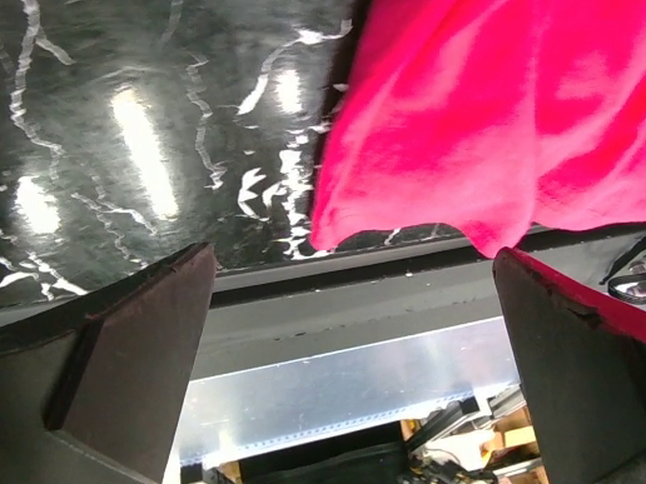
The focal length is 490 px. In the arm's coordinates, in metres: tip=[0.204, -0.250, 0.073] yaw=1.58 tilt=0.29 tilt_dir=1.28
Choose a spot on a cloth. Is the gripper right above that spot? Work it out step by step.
Cloth: at (555, 70)
Spot straight below the gripper: (311, 114)
Error right in the picture ≈ 0.084 m
Error up in the picture ≈ 0.020 m
Picture right, in the arm's axes = (cos(yaw), sin(yaw)) = (cos(1.58), sin(1.58)) = (-0.009, 1.000)
Picture up, in the arm's axes = (-sin(yaw), cos(yaw)) = (-1.000, -0.009)
Move = error right × picture right + error up × picture up = 0.084 × (-0.009, 1.000) + 0.020 × (-1.000, -0.009) = (-0.021, 0.084) m
Target = tip + move = (0.204, -0.250) + (-0.021, 0.084) = (0.183, -0.166) m
Length of the move = √((-0.021)² + 0.084²) = 0.087 m
Lined up (within 0.02 m)? 0.087 ≥ 0.02, so no
